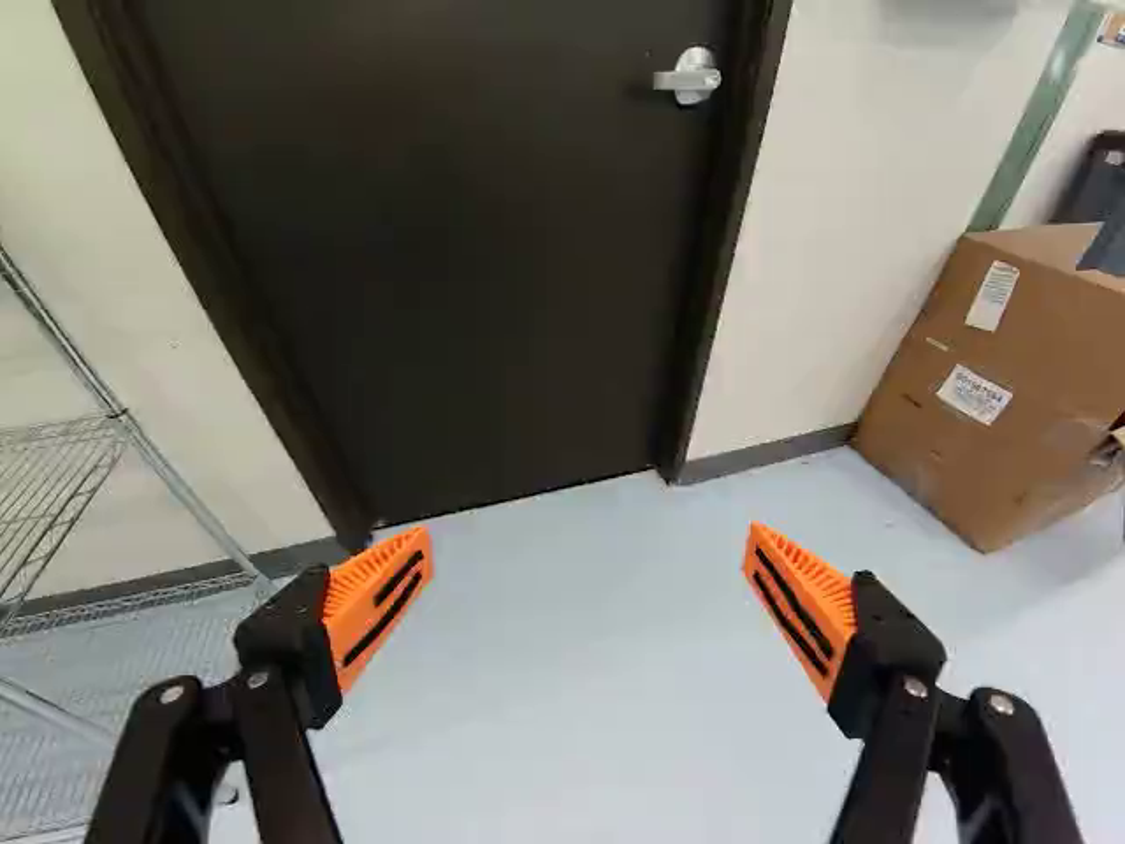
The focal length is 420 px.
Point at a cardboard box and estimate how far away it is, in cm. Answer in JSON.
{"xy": [925, 361], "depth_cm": 120.3}
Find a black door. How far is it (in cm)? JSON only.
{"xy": [440, 264], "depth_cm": 82.6}
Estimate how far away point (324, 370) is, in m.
0.901
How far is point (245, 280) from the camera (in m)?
0.735
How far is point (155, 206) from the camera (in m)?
0.596
